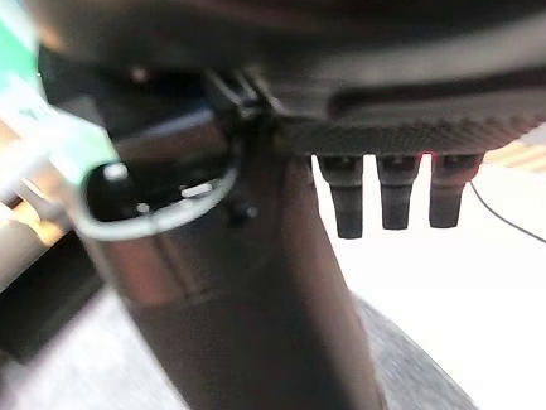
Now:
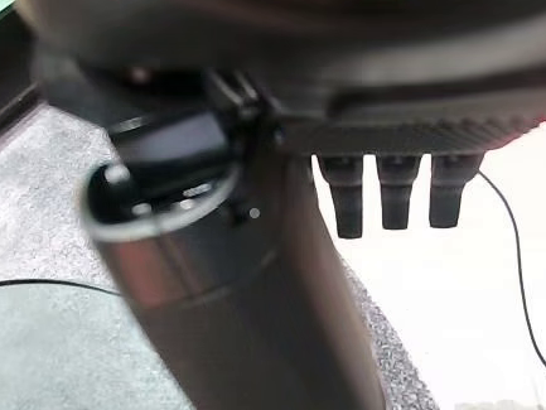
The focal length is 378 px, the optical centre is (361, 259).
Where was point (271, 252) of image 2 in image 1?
on the gripper
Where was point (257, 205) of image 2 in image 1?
on the gripper
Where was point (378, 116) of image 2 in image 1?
on the gripper
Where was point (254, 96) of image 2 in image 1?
on the gripper
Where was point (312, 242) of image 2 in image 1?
on the gripper
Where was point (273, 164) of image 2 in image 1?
on the gripper
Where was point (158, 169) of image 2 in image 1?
on the gripper
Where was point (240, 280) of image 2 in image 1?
on the gripper
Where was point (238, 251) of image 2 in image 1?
on the gripper
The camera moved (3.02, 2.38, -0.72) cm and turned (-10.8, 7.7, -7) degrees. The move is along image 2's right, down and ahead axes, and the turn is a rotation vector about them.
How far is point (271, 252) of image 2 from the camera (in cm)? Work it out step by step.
Same point in image 1: it moves with the camera, so can't triangulate
Estimated depth ≈ 7.3 cm
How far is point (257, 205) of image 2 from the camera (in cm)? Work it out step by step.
Same point in image 1: it moves with the camera, so can't triangulate
Estimated depth ≈ 6.7 cm
